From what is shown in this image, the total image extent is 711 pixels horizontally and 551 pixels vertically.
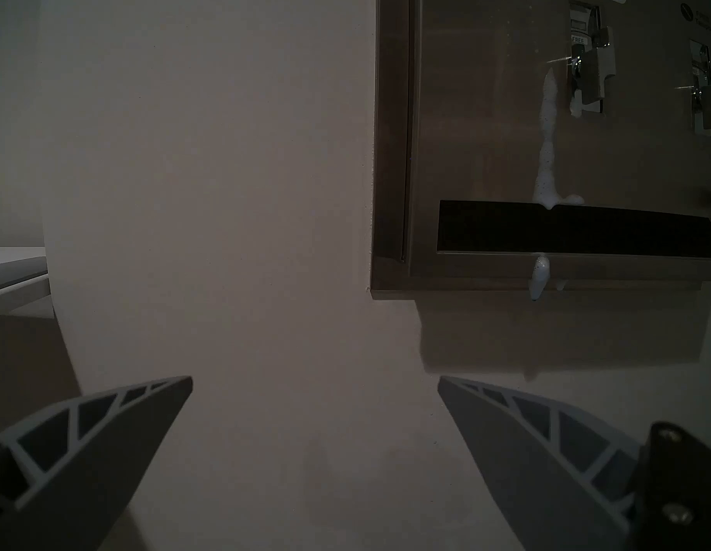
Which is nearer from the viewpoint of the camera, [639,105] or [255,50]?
[639,105]

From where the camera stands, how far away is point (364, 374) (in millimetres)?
359

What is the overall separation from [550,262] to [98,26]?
414mm

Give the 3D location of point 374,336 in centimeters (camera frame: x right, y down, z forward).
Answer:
(1.9, 5.7, 35.2)

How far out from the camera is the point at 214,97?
29.7 centimetres

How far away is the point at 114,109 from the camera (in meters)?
0.29

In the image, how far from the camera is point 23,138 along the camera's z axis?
1.757 feet

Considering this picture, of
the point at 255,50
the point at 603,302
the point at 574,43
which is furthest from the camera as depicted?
the point at 603,302

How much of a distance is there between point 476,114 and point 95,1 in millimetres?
333

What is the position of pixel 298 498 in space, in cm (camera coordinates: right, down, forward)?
(-5.7, 23.9, 38.3)

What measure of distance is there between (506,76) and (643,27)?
132mm

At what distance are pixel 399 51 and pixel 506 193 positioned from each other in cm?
11.9

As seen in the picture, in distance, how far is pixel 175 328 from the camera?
33.0 cm

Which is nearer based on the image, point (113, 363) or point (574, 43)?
point (574, 43)

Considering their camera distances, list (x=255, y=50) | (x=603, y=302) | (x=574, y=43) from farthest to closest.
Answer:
(x=603, y=302) > (x=255, y=50) > (x=574, y=43)

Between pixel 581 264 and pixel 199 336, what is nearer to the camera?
pixel 581 264

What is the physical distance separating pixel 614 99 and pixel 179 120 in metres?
0.34

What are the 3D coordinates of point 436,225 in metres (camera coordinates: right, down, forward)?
(0.056, -0.033, 0.256)

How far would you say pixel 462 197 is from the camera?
25.4 centimetres

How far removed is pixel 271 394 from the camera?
35.4 cm

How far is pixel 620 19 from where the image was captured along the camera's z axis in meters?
0.24

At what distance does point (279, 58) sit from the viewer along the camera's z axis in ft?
0.98

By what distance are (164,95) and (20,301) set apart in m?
0.21
